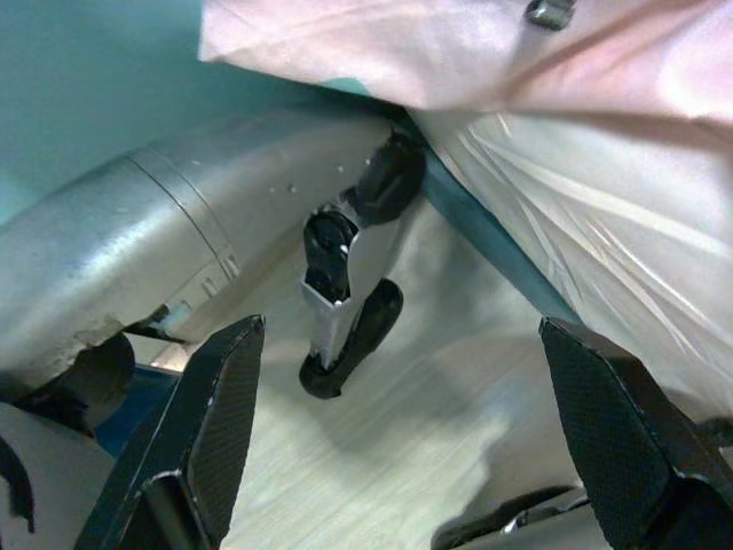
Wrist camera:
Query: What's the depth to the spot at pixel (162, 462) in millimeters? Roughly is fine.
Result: The spot at pixel (162, 462) sits about 67 mm away.
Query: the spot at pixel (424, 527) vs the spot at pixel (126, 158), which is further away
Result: The spot at pixel (424, 527) is the farther one.
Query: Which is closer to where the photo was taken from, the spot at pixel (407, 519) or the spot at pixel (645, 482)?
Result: The spot at pixel (645, 482) is closest.
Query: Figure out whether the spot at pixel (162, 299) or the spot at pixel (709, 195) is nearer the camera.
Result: The spot at pixel (709, 195), I think.
